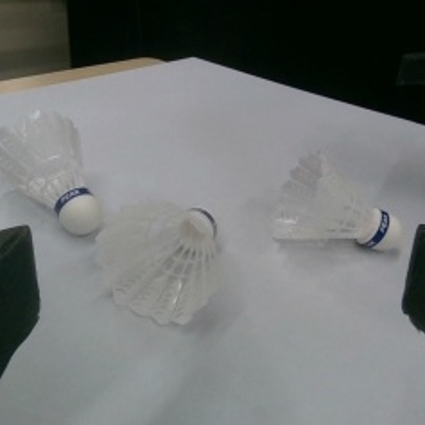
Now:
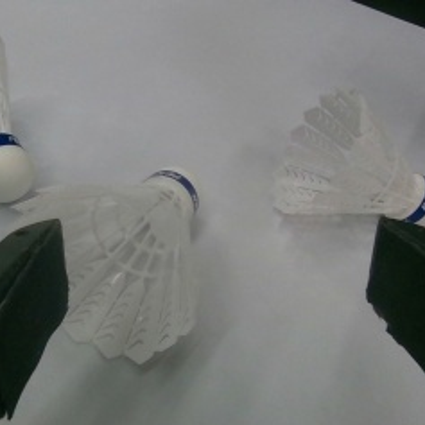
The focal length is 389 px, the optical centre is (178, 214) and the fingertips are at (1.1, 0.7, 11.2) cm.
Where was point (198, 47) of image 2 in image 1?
[211, 134]
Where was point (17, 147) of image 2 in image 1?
[91, 196]
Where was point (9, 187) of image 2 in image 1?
[86, 223]
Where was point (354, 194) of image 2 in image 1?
[328, 224]
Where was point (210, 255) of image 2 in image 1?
[228, 267]
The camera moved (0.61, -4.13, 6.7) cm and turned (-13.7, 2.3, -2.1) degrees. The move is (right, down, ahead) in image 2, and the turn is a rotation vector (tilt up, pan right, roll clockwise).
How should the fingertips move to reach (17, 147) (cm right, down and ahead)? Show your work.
Match in image 1: (91, 196)
Lens distortion: small
Corrected for the turn = (91, 196) rotated by (13.7, -2.3, 2.1) degrees = (73, 95)
Disparity in x = 73 - 17 = 56 px
Pixels from centre = 73 - 178 = -105 px
Depth = (focal length × move right - pixels from centre × move ahead) / disparity = (389 × 0.61 - (-105) × 6.7) / 56 = (237.29 - (-703.5)) / 56 = 940.79 / 56 = 16.8 cm
Right of the camera = (x - centre x) × depth / focal length = (17 - 178) × 16.8 / 389 = -7.0 cm
Down from the camera = (y - centre y) × depth / focal length = (147 - 214) × 16.8 / 389 = -2.9 cm
From the fingertips = (right, down, depth) - fingertips = (-7.0, -2.9, 16.8) - (1.1, 0.7, 11.2) = (-8.1, -3.6, 5.6) cm
If I closed now, would that point be between the fingertips? no
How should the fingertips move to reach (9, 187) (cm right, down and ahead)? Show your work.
Match in image 1: (86, 223)
Lens distortion: small
Corrected for the turn = (86, 223) rotated by (13.7, -2.3, 2.1) degrees = (68, 124)
Disparity in y = 124 - 187 = -63 px
Pixels from centre = 124 - 214 = -90 px
Depth = (focal length × move down - pixels from centre × move ahead) / disparity = (389 × (-4.13) - (-90) × 6.7) / (-63) = (-1606.57 - (-603)) / (-63) = -1003.57 / (-63) = 15.9 cm
Right of the camera = (x - centre x) × depth / focal length = (9 - 178) × 15.9 / 389 = -6.9 cm
Down from the camera = (y - centre y) × depth / focal length = (187 - 214) × 15.9 / 389 = -1.1 cm
From the fingertips = (right, down, depth) - fingertips = (-6.9, -1.1, 15.9) - (1.1, 0.7, 11.2) = (-8.0, -1.8, 4.7) cm
If I closed now, would that point be between the fingertips? no
